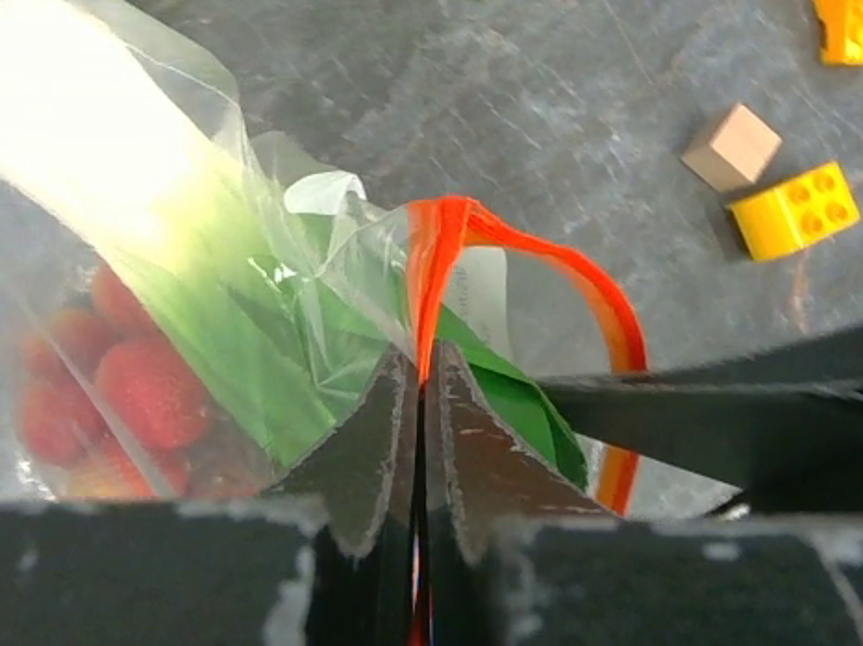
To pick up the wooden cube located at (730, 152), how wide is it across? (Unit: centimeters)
approximately 3.9 cm

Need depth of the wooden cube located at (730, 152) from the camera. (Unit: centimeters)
approximately 39.7 cm

